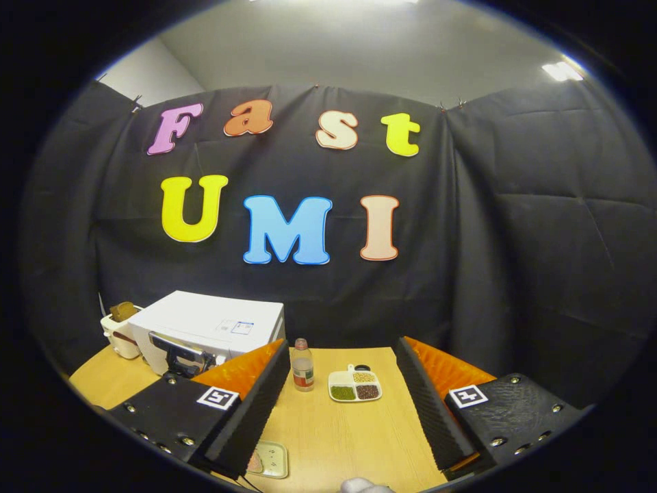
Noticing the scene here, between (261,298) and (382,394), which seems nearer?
(382,394)

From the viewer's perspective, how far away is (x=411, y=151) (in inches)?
34.55

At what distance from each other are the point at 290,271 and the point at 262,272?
0.110 m

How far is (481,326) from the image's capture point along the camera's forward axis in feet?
2.151

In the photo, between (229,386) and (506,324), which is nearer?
(229,386)

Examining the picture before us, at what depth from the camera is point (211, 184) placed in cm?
77.4

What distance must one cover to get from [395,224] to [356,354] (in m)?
0.599

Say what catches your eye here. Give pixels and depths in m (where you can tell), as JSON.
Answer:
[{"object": "wooden table", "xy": [348, 431]}, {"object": "small tray", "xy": [273, 460]}, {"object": "microwave", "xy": [211, 322], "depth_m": 0.475}]

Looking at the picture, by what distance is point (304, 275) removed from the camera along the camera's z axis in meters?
0.837

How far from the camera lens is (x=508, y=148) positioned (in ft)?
1.855

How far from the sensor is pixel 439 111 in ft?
2.931

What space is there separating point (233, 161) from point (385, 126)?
70.3 centimetres

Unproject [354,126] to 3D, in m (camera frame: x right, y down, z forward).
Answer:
(0.109, -0.614, 0.847)

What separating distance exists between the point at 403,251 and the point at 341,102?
33.42 inches

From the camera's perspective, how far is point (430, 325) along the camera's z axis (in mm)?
868

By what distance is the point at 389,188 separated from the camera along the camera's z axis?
2.845ft

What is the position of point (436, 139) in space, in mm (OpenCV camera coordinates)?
(535, -621, 888)

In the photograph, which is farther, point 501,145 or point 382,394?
point 501,145
